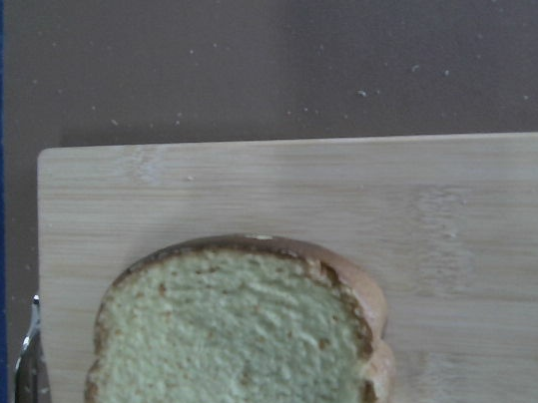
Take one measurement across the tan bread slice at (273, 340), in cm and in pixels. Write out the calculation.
Real size ≈ 10.5 cm
Edge pixels: (94, 340), (383, 340)
Size in pixels = 383 − 94 = 289 px
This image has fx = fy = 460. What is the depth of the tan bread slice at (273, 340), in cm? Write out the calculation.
Depth = focal length × real size ÷ size in pixels = 460 × 10.5 ÷ 289 = 16.7 cm
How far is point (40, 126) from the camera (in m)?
0.211
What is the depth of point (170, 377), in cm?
16.0
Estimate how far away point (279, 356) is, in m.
0.149
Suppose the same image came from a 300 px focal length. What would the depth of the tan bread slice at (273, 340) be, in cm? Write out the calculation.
Depth = focal length × real size ÷ size in pixels = 300 × 10.5 ÷ 289 = 10.9 cm
